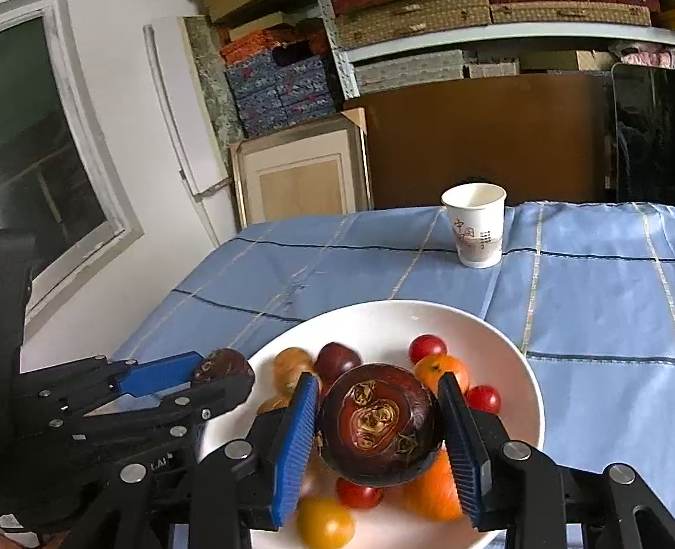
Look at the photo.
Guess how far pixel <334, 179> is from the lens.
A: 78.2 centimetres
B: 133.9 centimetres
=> B: 133.9 centimetres
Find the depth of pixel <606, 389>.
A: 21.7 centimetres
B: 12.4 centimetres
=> A: 21.7 centimetres
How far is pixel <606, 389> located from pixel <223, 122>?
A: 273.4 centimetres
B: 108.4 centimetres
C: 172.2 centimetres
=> C: 172.2 centimetres
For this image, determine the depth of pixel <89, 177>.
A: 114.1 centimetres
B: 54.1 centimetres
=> A: 114.1 centimetres
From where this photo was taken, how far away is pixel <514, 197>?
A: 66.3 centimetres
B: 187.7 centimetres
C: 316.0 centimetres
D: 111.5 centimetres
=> D: 111.5 centimetres
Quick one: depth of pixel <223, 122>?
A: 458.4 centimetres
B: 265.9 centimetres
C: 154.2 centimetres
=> C: 154.2 centimetres
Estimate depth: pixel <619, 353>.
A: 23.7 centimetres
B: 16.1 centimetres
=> A: 23.7 centimetres
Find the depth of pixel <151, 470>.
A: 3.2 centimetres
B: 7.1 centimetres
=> B: 7.1 centimetres
